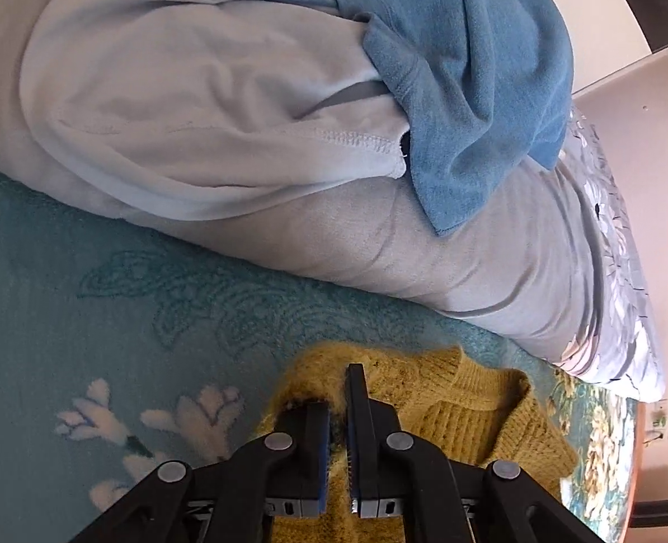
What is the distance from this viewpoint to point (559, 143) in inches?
10.46

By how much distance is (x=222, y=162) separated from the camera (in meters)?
0.120

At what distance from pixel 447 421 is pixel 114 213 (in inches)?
7.69

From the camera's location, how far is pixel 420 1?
152 mm

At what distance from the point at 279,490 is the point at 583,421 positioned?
500 mm

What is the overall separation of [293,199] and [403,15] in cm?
12.8

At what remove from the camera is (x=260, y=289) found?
0.172 metres

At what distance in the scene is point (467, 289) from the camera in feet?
0.687

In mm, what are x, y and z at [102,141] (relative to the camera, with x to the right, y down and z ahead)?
(-84, -48, 98)

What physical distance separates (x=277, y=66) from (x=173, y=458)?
0.184 m

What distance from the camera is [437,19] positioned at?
15.5cm

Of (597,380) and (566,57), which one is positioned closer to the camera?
(566,57)

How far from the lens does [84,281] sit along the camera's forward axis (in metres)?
0.125

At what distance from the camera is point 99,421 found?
4.50 inches

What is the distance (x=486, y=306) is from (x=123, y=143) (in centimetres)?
23.2

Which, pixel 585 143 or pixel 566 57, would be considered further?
pixel 585 143

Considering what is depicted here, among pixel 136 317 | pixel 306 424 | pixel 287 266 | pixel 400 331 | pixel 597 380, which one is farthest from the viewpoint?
pixel 597 380

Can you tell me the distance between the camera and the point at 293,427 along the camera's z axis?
86 millimetres

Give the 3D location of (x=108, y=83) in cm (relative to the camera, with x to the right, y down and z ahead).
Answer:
(-8.8, -7.5, 9.9)

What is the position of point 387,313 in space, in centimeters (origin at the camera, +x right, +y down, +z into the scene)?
(3.3, 2.6, 21.2)

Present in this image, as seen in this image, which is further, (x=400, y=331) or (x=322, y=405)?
(x=400, y=331)

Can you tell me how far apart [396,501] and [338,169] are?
4.76 inches

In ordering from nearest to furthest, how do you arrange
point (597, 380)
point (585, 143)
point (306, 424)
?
point (306, 424), point (597, 380), point (585, 143)
